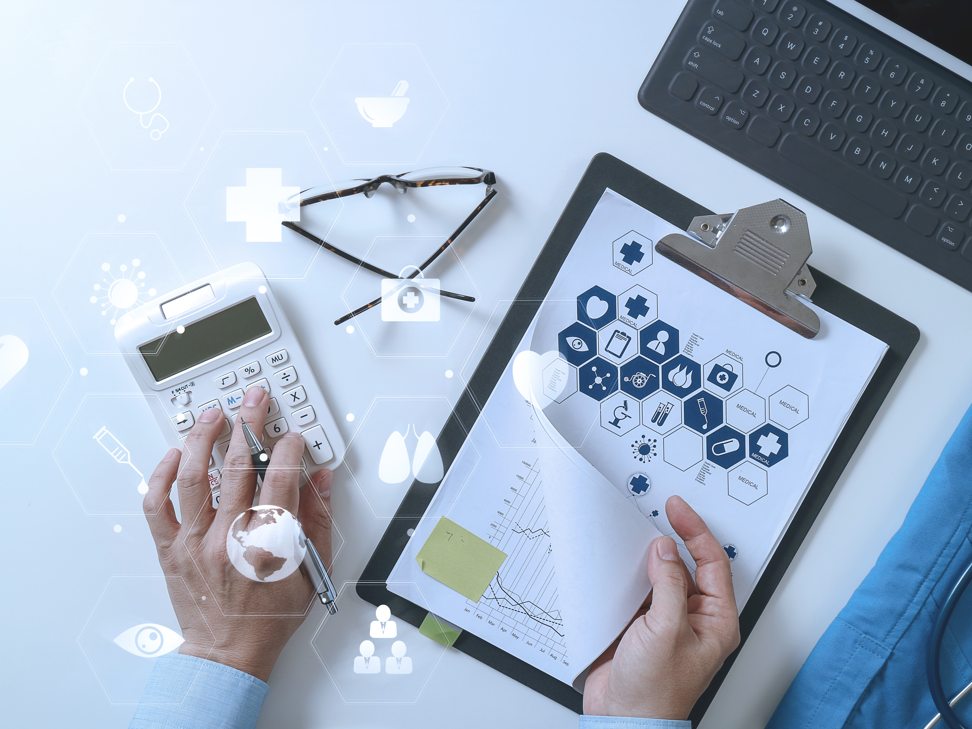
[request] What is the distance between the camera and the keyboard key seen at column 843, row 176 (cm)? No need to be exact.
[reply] 52 cm
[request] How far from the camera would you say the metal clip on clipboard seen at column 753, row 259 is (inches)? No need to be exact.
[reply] 20 in
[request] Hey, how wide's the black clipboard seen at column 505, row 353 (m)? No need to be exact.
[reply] 0.26 m
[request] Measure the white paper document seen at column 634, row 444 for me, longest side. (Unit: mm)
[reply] 308 mm
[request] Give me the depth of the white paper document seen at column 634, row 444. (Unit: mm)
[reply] 516 mm
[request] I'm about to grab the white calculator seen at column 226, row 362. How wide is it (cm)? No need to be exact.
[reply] 11 cm
